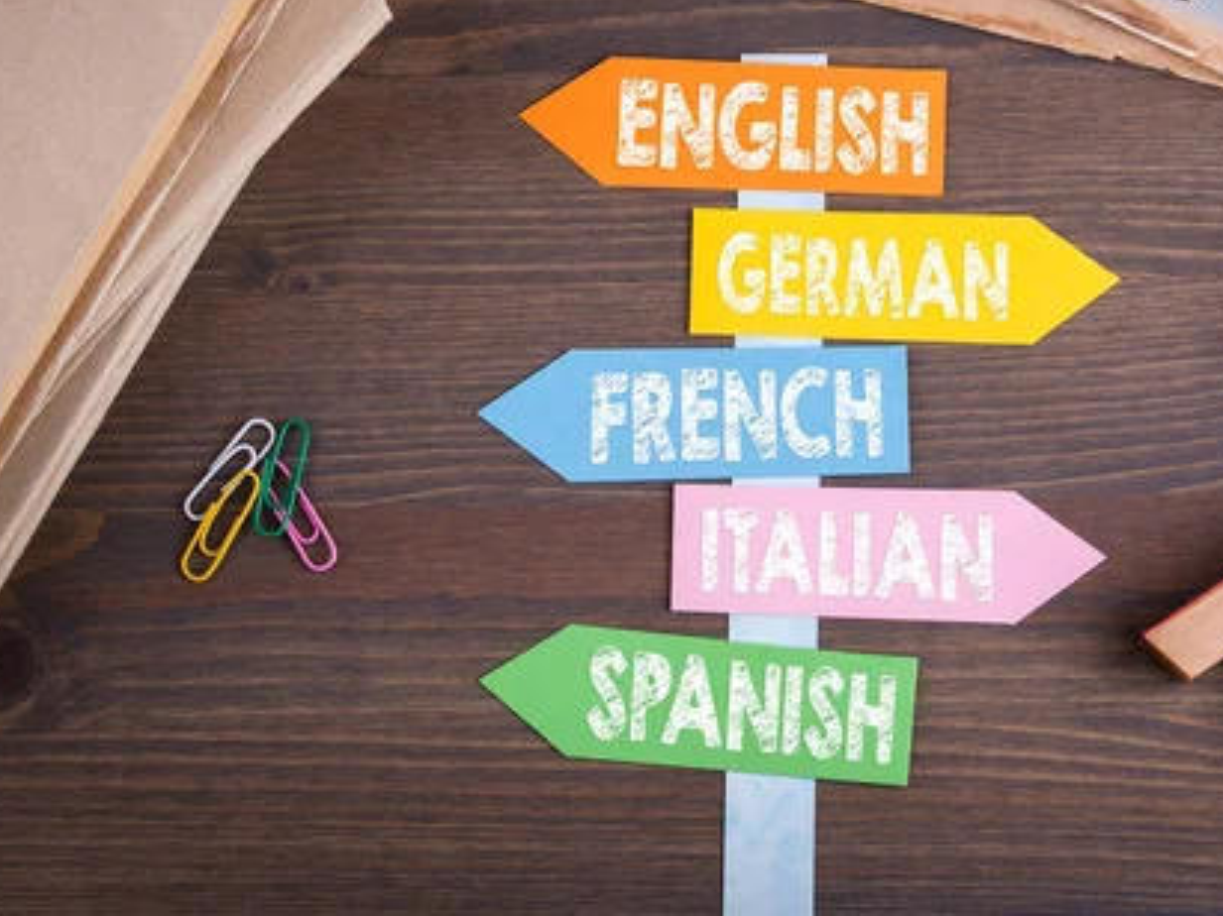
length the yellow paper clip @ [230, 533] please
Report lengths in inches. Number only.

1.2

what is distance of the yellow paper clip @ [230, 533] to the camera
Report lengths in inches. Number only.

25.6

